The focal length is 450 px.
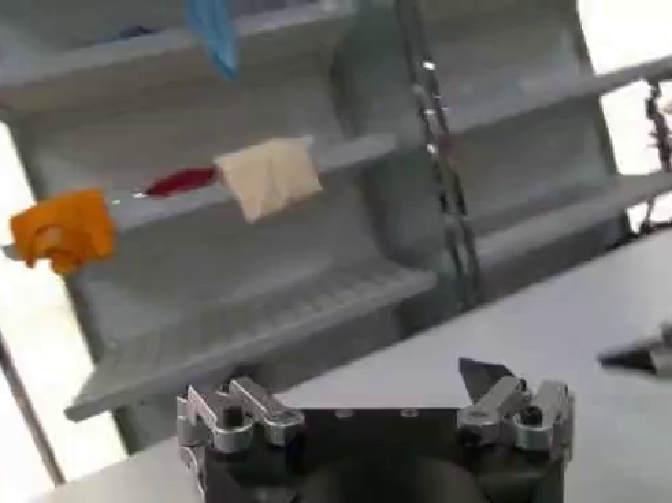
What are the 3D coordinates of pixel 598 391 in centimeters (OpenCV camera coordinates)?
(24.5, 13.1, 41.4)

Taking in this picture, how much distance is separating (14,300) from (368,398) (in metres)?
1.314

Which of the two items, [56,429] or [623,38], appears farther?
[623,38]

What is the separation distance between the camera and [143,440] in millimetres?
1317

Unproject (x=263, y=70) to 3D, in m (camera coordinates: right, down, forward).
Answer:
(-0.217, -0.545, 1.364)

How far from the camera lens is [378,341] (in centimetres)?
149.9

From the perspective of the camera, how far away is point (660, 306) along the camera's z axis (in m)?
0.537

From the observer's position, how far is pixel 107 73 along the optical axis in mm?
1012

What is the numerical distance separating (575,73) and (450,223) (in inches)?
42.26

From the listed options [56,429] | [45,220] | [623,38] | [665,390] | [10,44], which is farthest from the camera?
[623,38]

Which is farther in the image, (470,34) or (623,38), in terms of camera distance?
(623,38)

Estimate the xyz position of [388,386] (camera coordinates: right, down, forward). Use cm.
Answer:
(6.2, 16.1, 53.7)

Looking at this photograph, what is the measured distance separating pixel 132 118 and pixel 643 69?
1.484 m

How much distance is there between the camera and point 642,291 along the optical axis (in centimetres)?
58.6

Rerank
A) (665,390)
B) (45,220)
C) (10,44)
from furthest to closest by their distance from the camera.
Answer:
(10,44)
(45,220)
(665,390)

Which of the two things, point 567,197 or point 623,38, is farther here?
point 623,38

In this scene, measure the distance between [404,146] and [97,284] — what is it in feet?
3.035

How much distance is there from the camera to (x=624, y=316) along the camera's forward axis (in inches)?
21.09

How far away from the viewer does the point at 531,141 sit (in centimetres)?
162.5

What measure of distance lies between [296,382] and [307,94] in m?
0.906

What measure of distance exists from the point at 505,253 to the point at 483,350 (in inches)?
27.76

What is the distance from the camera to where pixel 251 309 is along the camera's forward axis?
4.212 feet

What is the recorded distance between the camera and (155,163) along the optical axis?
4.311 feet
